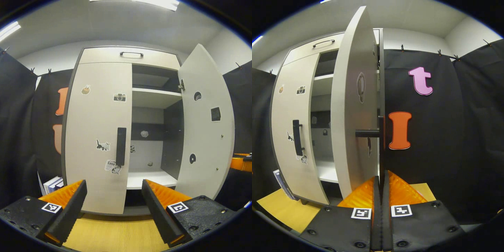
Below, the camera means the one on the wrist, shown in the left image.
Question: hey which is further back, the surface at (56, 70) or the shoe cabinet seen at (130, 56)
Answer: The surface at (56, 70).

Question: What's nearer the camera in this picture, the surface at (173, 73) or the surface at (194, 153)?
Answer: The surface at (194, 153).

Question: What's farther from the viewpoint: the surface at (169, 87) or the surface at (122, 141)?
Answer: The surface at (169, 87).

